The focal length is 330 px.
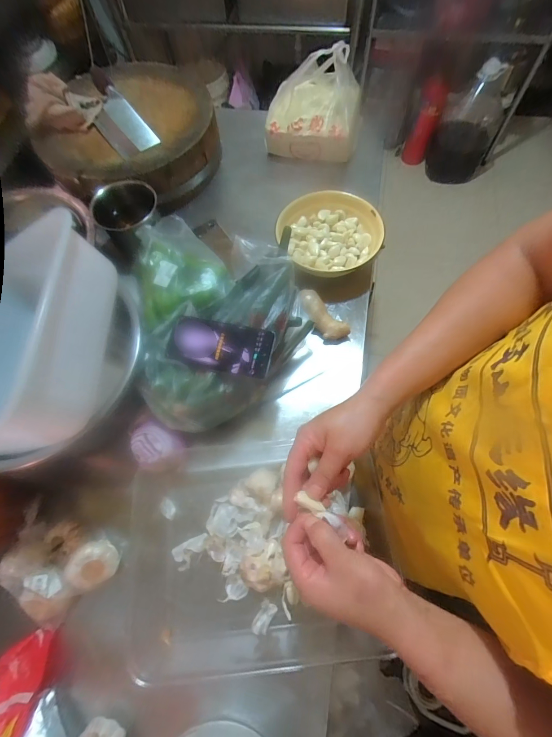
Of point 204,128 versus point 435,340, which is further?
point 204,128

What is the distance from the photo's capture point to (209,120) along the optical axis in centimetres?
72.6

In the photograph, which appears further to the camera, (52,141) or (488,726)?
(52,141)

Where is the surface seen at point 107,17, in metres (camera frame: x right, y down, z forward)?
(-0.942, -1.954, 1.819)

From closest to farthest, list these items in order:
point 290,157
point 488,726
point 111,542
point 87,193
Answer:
point 488,726 → point 111,542 → point 87,193 → point 290,157

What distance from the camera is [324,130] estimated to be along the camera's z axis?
2.469 feet

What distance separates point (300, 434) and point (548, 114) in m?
2.70

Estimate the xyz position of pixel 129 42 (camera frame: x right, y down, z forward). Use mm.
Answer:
(-841, -1876, 1880)

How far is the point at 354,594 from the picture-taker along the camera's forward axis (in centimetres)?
25.4

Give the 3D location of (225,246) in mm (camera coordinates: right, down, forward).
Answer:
(-112, -266, 715)

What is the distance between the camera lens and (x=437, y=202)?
1.67 meters

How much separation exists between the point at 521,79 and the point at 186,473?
2.21 m

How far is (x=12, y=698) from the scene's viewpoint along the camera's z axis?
16.06 inches

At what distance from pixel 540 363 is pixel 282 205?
0.86 meters

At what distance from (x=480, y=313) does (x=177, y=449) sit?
1.388 ft

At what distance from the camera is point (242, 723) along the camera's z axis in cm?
40.2

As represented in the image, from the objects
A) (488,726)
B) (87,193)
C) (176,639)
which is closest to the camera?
(488,726)

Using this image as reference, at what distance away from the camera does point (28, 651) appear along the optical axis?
430 millimetres

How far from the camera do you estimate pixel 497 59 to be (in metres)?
1.38

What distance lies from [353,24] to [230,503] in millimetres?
1978

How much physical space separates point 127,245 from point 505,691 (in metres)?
0.81

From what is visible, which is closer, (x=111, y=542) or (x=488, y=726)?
(x=488, y=726)

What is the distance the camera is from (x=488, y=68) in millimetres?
1395
